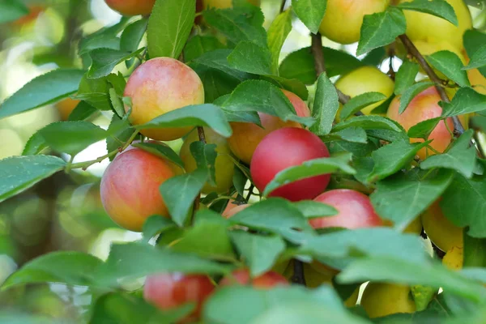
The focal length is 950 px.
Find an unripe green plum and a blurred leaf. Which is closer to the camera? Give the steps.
Unripe green plum: at (162, 94), depth: about 45.3 cm
Blurred leaf: at (193, 119), depth: about 40.6 cm
Depths: 40.6 < 45.3
Closer: blurred leaf
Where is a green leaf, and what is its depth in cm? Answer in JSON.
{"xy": [150, 263], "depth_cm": 33.9}
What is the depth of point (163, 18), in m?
0.49
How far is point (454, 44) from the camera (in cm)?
60.1
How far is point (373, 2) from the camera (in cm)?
54.7
